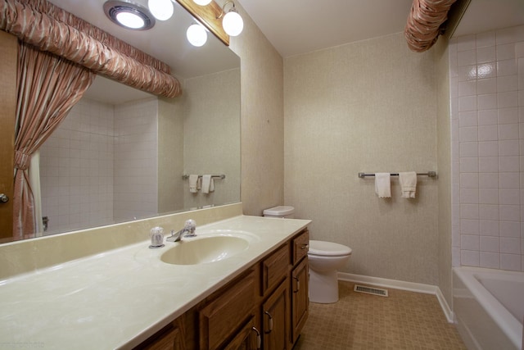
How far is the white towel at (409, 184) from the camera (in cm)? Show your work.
Edge pixels: (408, 171), (408, 198)
Real size ≈ 23.2 cm
Apparent size = 198 − 171 = 27 px
Focal length ≈ 230 px
Depth = focal length × real size ÷ apparent size = 230 × 23.2 ÷ 27 = 197.6 cm
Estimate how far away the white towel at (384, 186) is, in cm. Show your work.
Edge pixels: (382, 172), (383, 198)
Real size ≈ 23.3 cm
Apparent size = √((383 − 382)² + (198 − 172)²) = 26 px
Depth = focal length × real size ÷ apparent size = 230 × 23.3 ÷ 26 = 206.1 cm
